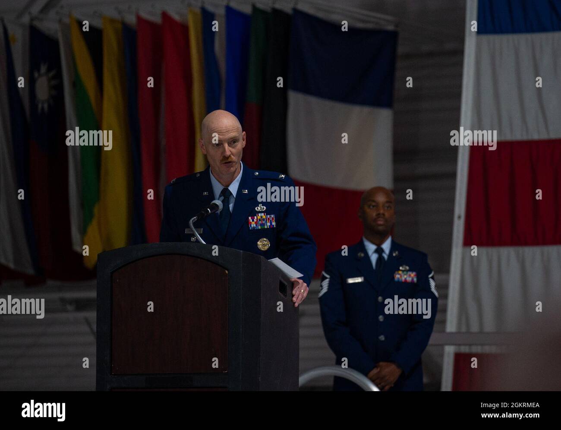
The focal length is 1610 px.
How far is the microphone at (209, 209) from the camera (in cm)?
446.5
